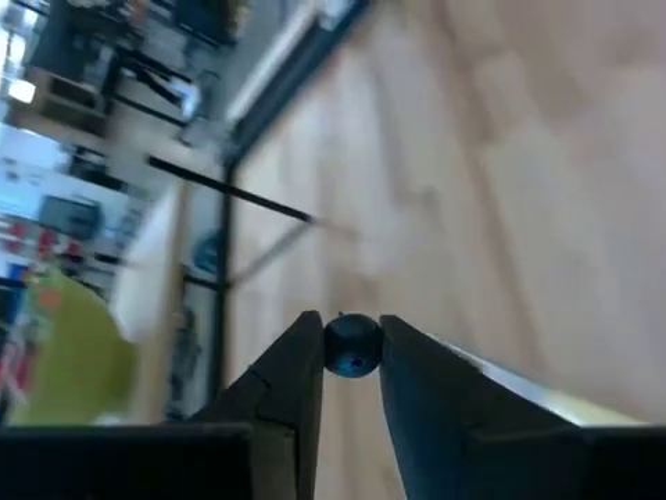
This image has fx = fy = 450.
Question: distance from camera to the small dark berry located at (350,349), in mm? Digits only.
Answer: 101

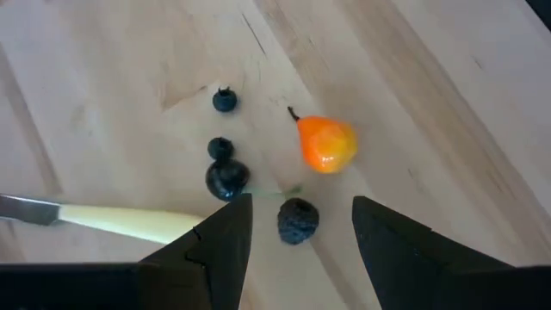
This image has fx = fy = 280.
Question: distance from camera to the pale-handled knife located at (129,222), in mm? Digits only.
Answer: 170

